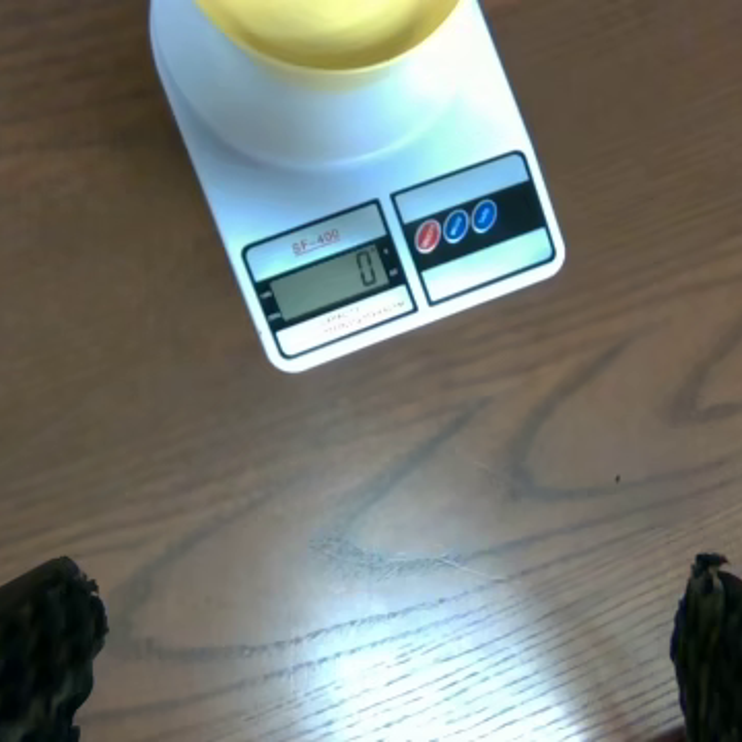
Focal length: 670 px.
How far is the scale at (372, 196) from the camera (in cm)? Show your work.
Real size ≈ 15.1 cm
Edge pixels: (205, 194), (508, 80)
Size in pixels = √((508 − 205)² + (194 − 80)²) = 324 px
Distance = focal length × real size ÷ size in pixels = 670 × 15.1 ÷ 324 = 31.2 cm
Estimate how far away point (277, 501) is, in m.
0.323
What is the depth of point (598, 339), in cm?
34.1
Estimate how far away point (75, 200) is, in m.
0.317
